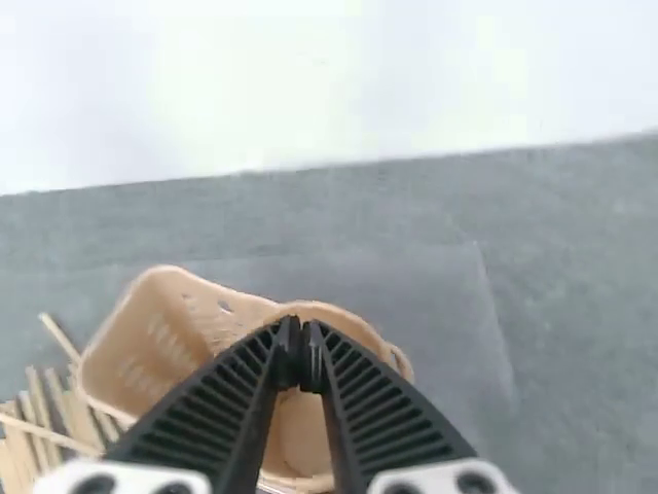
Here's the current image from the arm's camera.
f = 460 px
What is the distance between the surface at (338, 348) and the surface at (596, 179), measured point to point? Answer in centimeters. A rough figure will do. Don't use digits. forty-seven centimetres
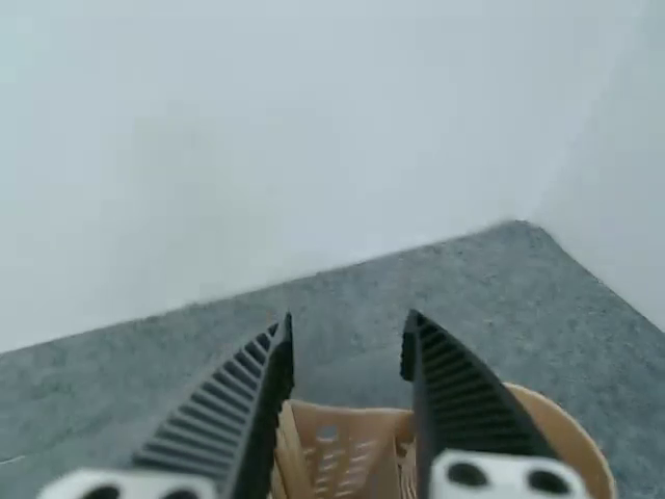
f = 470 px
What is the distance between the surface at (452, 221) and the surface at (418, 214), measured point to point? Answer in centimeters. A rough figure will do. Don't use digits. seven centimetres
